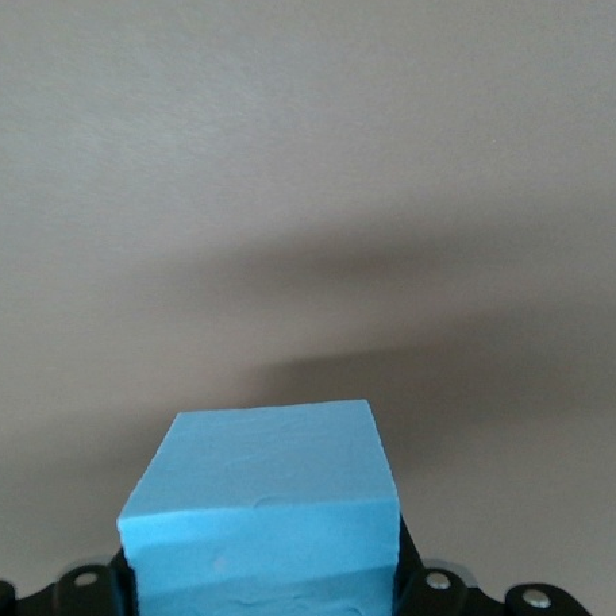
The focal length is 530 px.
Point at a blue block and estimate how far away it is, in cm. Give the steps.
Location: (258, 522)
Opposite edges: (118, 523), (399, 523)
Span in pixels = 399 - 118 = 281 px
True span ≈ 6.1 cm
Depth = focal length × true span / span in pixels = 530 × 6.1 / 281 = 11.5 cm
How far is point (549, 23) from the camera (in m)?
0.22
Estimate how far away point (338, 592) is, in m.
0.12
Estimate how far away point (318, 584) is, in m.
0.12
